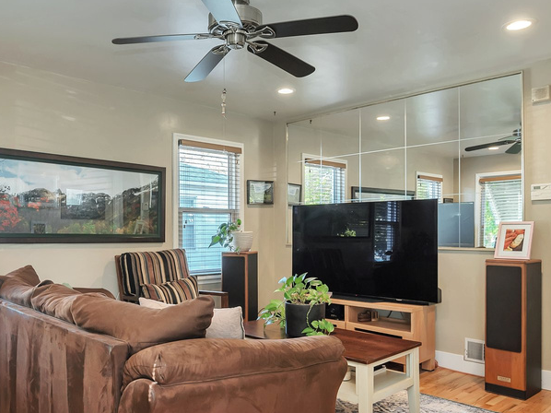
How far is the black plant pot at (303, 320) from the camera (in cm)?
264.5
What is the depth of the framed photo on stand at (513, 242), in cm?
368.0
